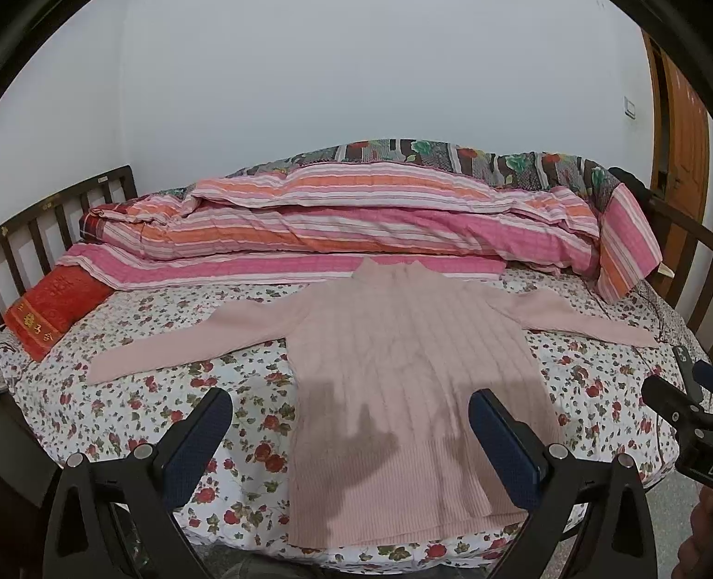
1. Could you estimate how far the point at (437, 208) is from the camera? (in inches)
22.6 inches
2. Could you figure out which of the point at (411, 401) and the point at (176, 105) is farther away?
the point at (176, 105)
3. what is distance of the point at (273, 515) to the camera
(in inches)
8.0 inches
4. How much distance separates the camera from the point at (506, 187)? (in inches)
25.7 inches
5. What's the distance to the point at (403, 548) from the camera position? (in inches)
6.8 inches
